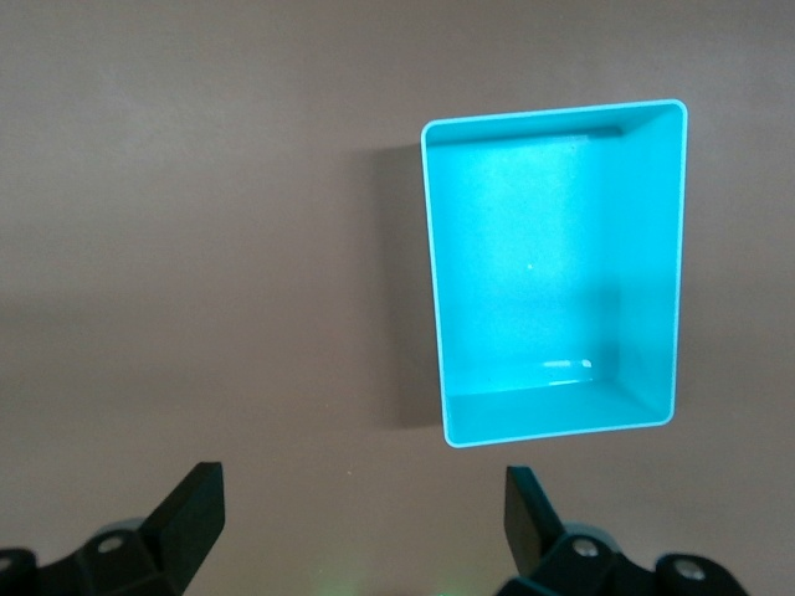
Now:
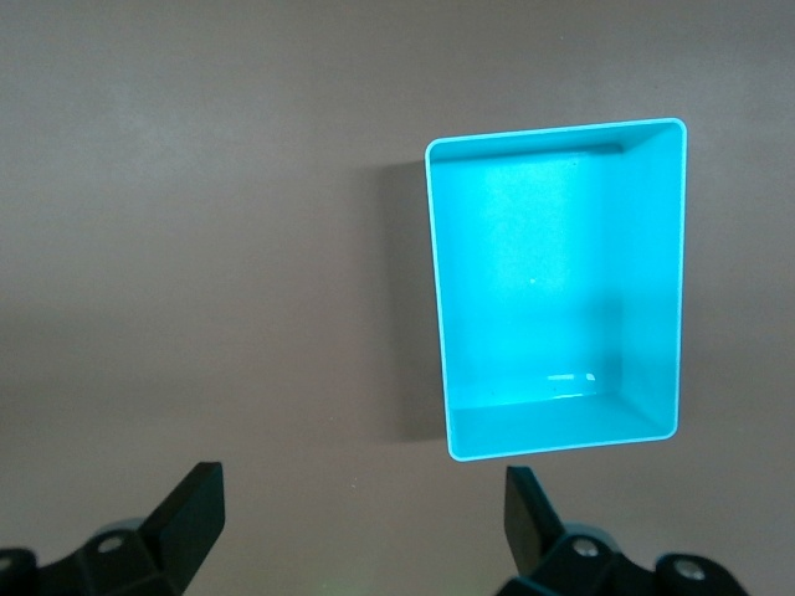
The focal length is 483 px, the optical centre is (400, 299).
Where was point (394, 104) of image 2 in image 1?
[389, 86]
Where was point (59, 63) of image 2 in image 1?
[42, 41]
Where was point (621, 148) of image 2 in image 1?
[621, 131]
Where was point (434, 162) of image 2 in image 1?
[430, 145]
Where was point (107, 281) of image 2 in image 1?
[97, 267]
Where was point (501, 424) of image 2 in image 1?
[497, 410]
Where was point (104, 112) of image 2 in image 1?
[91, 93]
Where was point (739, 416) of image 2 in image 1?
[735, 402]
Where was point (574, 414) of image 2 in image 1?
[570, 400]
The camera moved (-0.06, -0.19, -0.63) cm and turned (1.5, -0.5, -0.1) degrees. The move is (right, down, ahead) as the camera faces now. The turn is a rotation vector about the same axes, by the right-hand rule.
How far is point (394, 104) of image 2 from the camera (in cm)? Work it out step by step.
Match in image 1: (389, 86)
Lens distortion: small
With the camera's turn undone = (389, 86) rotated by (-1.5, 0.5, 0.1) degrees = (394, 101)
Shift in y = 101 - 104 = -3 px, too small to triangulate
Depth ≈ 51.9 cm
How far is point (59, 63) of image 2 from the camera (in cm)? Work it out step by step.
Match in image 1: (42, 41)
Lens distortion: small
With the camera's turn undone = (42, 41) rotated by (-1.5, 0.5, 0.1) degrees = (54, 58)
Shift in x = 54 - 59 = -5 px, too small to triangulate
Depth ≈ 49.8 cm
